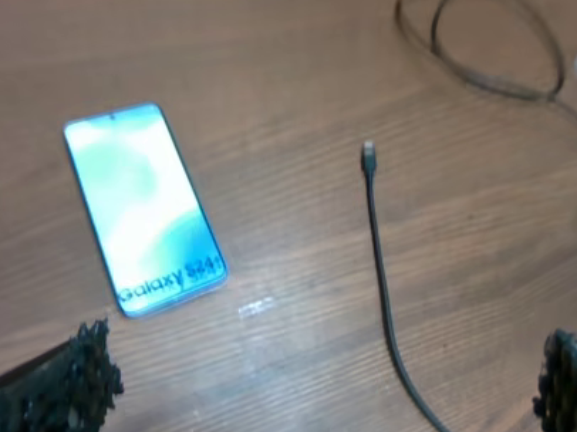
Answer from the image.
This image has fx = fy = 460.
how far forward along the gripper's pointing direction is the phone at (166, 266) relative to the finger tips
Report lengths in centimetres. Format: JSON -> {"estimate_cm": 19.4}
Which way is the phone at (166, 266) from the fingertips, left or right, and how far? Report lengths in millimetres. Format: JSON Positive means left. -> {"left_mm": 113}
